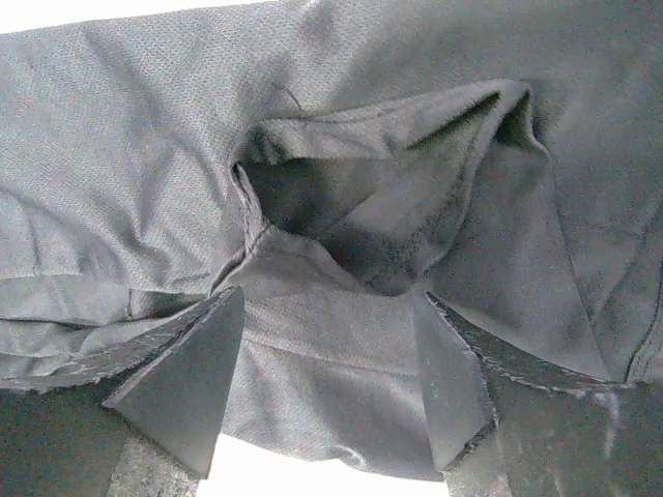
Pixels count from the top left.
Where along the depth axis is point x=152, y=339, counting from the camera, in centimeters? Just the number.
9.4
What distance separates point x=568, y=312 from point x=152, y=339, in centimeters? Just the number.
15.7
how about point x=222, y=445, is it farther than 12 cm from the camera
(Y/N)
Y
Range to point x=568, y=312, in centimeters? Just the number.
16.8
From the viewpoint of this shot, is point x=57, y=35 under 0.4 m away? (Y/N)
Y
